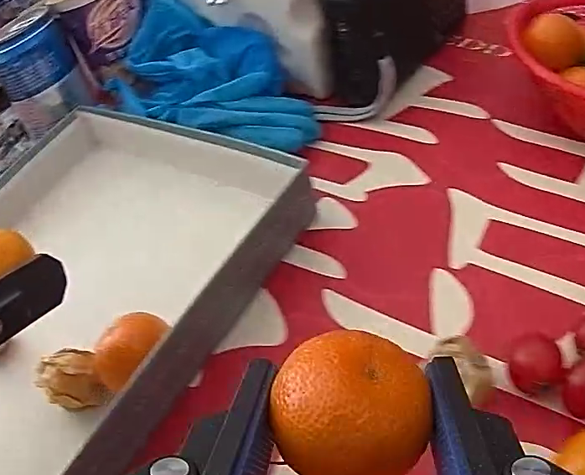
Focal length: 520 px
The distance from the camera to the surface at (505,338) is 199 mm.
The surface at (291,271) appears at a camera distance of 253 mm.
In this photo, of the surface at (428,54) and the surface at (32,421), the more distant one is the surface at (428,54).
